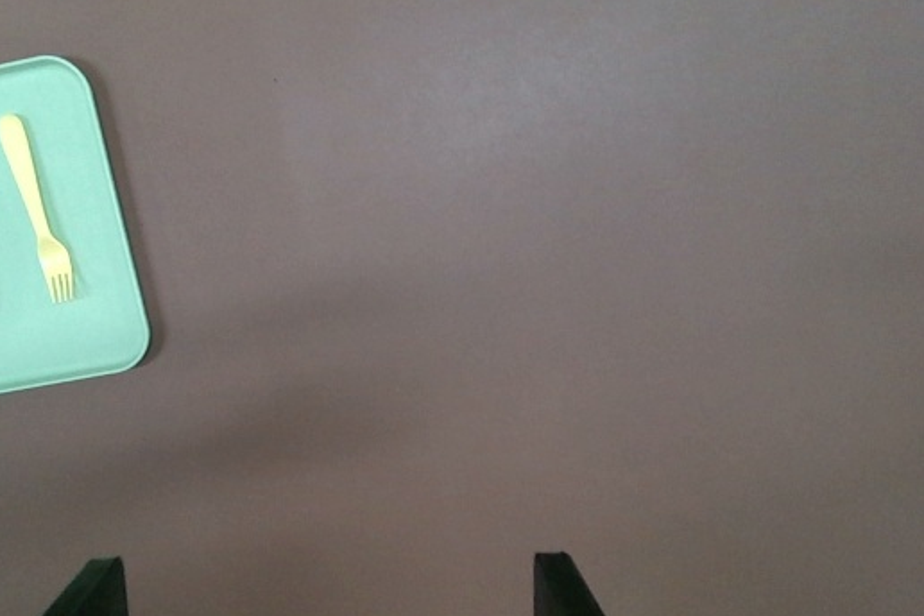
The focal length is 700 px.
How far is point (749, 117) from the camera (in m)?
0.549
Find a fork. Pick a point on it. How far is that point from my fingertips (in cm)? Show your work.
Where the fingertips would meet: at (331, 564), depth ~ 16.4 cm
Fork: at (36, 206), depth ~ 57.6 cm
Ahead = object depth - fingertip depth = 57.6 - 16.4 = 41.2 cm
Right of the fingertips ~ -27.4 cm
Down from the fingertips ~ -14.8 cm
Distance = sqrt(ahead**2 + right**2 + down**2) = sqrt(41.2**2 + (-27.4)**2 + (-14.8)**2) = 51.6 cm
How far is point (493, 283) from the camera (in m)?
0.580
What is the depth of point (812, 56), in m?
0.539
